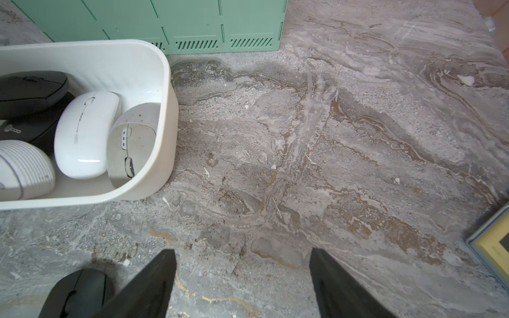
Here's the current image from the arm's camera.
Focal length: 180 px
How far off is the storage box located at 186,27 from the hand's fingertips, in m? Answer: 0.272 m
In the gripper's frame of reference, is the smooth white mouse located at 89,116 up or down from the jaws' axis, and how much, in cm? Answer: Up: 3.4 cm
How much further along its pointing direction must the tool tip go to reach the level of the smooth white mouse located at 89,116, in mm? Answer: 142 mm
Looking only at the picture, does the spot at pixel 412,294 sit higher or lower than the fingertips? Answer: Lower
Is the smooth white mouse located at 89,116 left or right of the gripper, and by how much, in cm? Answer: Left: 18.8 cm
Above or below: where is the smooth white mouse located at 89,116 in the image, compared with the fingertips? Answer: Above
